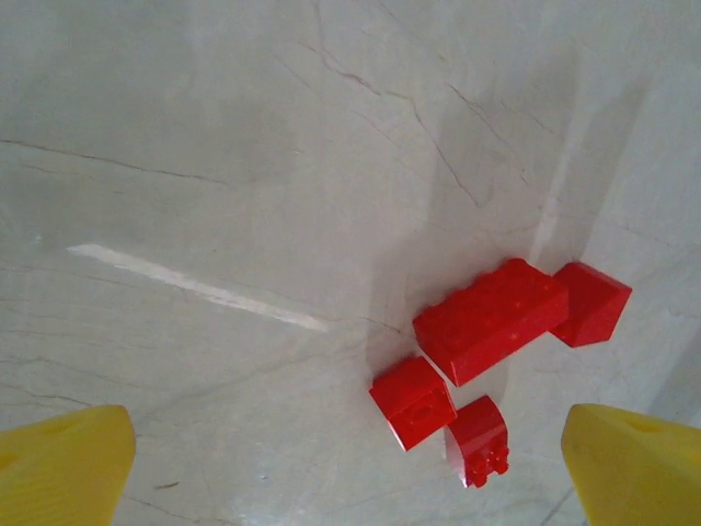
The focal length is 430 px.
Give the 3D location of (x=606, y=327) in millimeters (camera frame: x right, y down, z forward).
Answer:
(133, 32, 217)

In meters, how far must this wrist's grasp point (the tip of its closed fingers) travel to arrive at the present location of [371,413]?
0.137

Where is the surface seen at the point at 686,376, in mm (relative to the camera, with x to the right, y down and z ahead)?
(301, 98, 374)

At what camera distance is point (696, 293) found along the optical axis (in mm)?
310

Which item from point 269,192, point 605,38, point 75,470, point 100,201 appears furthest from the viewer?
point 605,38

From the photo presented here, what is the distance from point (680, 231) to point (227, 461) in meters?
0.294

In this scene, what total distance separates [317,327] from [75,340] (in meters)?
0.088

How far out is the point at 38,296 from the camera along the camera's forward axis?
5.20 inches

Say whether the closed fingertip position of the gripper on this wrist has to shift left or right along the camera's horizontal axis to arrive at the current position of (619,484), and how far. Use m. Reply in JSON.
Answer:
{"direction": "right", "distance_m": 0.048}

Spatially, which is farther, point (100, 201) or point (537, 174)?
point (537, 174)

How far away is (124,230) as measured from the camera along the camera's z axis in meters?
0.134

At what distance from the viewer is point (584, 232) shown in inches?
8.91

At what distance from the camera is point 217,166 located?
0.447ft

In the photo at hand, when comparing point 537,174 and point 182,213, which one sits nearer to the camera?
point 182,213

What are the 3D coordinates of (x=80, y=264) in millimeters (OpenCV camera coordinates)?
(-82, 0, 133)

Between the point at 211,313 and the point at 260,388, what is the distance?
0.148 feet

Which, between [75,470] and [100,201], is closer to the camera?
[75,470]

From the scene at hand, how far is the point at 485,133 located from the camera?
172 mm

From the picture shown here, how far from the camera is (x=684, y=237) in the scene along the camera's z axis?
0.269 meters

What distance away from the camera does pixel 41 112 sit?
0.112 metres

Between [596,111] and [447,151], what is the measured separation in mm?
79

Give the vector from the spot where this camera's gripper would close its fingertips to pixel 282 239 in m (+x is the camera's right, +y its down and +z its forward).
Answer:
(-0.023, -0.044, 0.064)

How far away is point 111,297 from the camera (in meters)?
0.141

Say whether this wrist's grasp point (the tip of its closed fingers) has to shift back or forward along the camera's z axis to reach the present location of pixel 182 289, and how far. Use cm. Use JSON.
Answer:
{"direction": "forward", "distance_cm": 5.7}

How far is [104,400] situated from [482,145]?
6.92 inches

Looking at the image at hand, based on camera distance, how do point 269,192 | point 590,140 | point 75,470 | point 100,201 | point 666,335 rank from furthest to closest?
point 666,335, point 590,140, point 269,192, point 100,201, point 75,470

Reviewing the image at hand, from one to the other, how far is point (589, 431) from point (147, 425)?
156 mm
